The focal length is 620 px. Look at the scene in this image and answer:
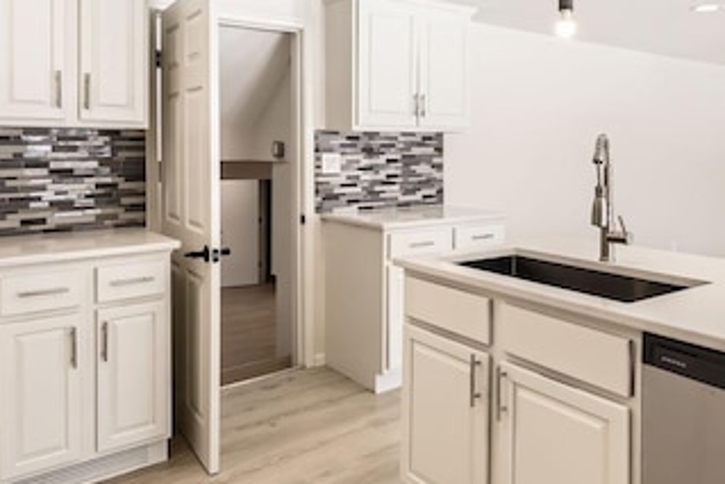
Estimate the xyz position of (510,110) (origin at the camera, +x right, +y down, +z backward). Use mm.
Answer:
(1158, -1031, -4681)

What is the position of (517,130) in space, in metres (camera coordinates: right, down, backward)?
(1.22, -0.88, -4.72)

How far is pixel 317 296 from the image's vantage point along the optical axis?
3.92m

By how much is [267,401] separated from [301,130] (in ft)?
4.99

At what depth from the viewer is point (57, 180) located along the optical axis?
3042 millimetres

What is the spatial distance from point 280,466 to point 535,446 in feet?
4.37

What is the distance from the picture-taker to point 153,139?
3.22 m

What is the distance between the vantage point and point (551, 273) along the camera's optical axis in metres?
2.30

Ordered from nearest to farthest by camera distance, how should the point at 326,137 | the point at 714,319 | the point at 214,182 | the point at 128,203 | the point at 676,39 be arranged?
the point at 714,319
the point at 214,182
the point at 128,203
the point at 326,137
the point at 676,39

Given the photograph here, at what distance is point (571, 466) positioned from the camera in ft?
5.53

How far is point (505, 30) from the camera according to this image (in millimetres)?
4600

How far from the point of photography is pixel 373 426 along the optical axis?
10.3ft

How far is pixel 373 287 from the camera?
138 inches

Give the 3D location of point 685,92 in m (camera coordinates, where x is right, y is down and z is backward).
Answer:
(3.33, -1.54, -6.02)

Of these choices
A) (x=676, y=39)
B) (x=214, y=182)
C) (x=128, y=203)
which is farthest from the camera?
(x=676, y=39)

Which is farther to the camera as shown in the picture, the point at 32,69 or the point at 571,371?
the point at 32,69

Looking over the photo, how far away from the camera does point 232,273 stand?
5891 mm

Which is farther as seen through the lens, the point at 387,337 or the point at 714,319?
the point at 387,337

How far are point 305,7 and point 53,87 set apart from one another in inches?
59.9

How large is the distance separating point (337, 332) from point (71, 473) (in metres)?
1.58

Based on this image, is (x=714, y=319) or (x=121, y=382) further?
(x=121, y=382)

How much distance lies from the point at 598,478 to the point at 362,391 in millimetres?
2063

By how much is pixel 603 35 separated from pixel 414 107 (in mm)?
2137
